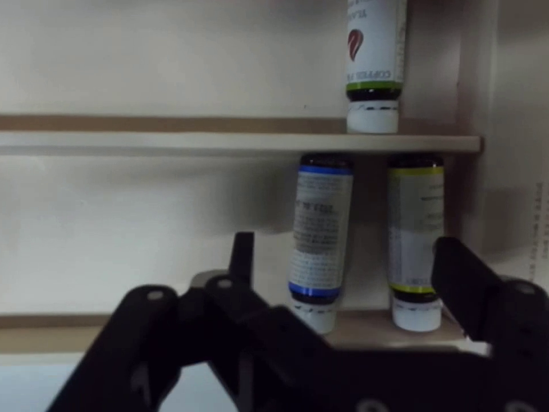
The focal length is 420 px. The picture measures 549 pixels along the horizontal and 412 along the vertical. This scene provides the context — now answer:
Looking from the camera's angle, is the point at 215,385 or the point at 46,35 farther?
the point at 215,385

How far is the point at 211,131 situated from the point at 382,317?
0.12m

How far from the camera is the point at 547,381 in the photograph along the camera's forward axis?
77 mm

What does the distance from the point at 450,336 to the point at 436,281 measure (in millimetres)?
53

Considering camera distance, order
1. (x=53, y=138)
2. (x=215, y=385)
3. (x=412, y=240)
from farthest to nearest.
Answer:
(x=215, y=385) > (x=412, y=240) > (x=53, y=138)

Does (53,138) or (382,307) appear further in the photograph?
(382,307)

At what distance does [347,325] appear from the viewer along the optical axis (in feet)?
0.67

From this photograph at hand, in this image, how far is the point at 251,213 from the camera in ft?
0.66

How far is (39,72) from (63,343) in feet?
0.40

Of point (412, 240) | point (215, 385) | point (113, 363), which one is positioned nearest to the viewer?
point (113, 363)

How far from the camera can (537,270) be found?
0.20 metres

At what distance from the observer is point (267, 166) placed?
7.81 inches

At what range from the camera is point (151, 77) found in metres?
0.19

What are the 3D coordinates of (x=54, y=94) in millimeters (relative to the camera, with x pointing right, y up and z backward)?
(-97, 49, -184)

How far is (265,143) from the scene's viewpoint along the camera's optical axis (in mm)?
182

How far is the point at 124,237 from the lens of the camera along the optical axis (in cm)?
19.6

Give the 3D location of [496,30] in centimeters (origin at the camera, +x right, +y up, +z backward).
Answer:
(9.3, 7.4, -17.7)

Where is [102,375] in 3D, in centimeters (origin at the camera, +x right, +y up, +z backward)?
(-3.4, -3.4, -8.4)

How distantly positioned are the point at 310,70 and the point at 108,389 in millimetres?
158

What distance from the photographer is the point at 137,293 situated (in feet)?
0.36

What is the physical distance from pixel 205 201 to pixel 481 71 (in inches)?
5.39

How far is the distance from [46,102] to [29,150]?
0.076 ft
